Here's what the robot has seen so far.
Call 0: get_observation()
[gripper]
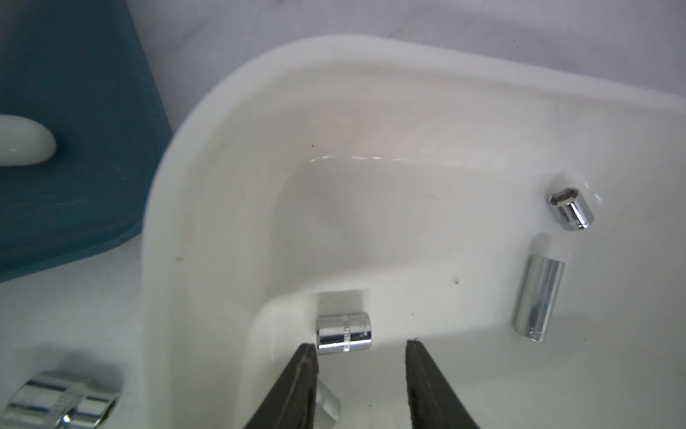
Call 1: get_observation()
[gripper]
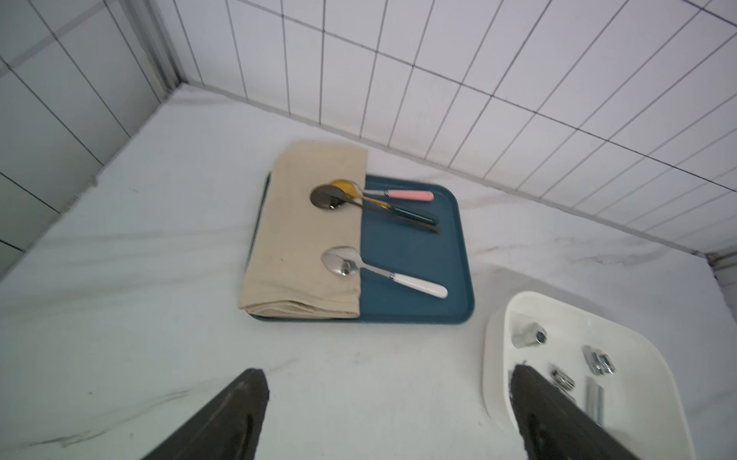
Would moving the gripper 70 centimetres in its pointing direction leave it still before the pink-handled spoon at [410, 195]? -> no
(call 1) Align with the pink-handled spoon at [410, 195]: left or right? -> right
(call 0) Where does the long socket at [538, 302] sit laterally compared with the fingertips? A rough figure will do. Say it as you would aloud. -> right by eleven centimetres
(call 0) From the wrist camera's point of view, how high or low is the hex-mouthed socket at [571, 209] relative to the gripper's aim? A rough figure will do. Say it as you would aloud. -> up by three centimetres
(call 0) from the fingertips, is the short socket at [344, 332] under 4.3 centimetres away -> yes
